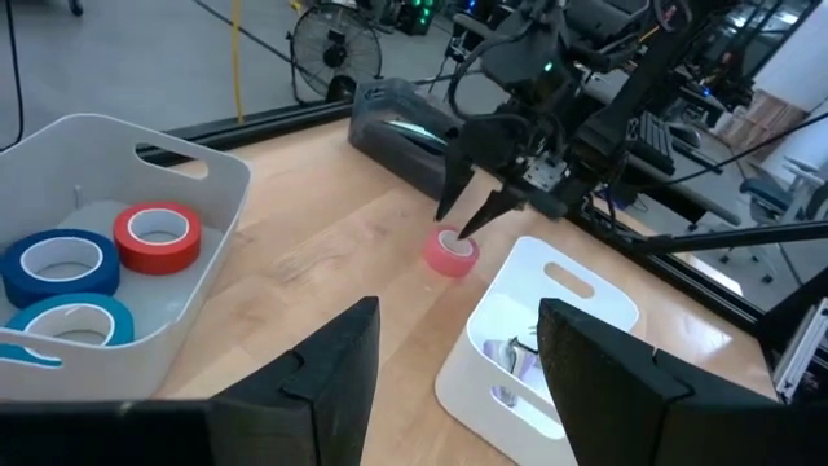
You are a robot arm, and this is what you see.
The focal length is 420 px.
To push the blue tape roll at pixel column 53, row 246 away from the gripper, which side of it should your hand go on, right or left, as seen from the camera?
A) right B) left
A
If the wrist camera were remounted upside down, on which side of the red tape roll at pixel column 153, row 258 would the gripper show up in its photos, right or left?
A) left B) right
A
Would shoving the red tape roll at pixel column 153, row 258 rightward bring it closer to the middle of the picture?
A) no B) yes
B
